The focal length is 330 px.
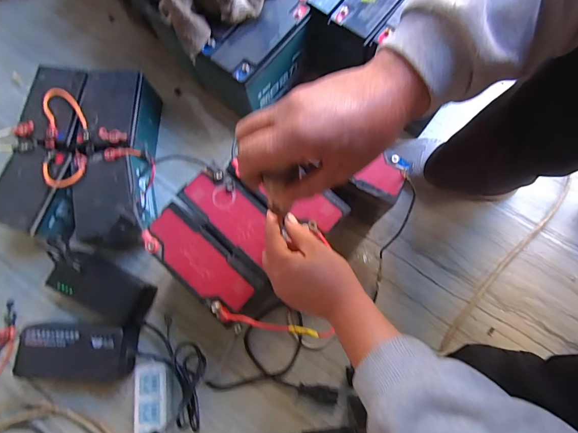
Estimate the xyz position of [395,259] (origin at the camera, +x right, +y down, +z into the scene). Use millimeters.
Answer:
(194, 78, 584)

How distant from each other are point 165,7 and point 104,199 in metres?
0.319

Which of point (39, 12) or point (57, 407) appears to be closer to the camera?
point (57, 407)

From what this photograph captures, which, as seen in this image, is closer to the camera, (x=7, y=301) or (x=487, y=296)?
(x=487, y=296)

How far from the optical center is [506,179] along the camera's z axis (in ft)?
1.693

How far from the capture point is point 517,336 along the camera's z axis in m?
0.538

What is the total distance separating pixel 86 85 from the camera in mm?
598

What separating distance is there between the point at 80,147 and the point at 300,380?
0.542 metres

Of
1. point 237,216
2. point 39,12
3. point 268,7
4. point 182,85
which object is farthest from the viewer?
point 39,12

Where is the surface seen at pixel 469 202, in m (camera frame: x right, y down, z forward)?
(0.337, -0.026, 0.592)

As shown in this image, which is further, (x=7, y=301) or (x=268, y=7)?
(x=7, y=301)

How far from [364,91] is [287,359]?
47.0cm

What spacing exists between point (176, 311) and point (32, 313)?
0.261m

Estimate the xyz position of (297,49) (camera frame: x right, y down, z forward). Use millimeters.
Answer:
(16, -296, 569)

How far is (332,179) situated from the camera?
0.244 meters

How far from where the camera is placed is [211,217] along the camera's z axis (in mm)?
454

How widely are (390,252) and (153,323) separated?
437mm

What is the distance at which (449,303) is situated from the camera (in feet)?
1.843

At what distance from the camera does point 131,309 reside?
1.794 ft

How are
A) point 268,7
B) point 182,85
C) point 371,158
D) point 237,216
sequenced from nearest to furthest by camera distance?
1. point 371,158
2. point 237,216
3. point 268,7
4. point 182,85

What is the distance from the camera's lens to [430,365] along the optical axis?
0.242 metres

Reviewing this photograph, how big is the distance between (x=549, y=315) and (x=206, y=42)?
0.735 m

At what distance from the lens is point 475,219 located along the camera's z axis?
0.590 metres
